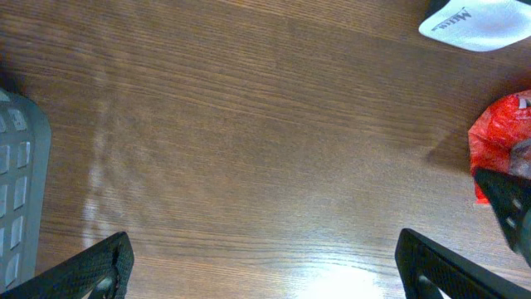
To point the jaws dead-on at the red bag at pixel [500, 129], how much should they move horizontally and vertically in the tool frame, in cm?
25.3 right and 3.5 down

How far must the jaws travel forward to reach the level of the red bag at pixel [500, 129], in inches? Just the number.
7.8

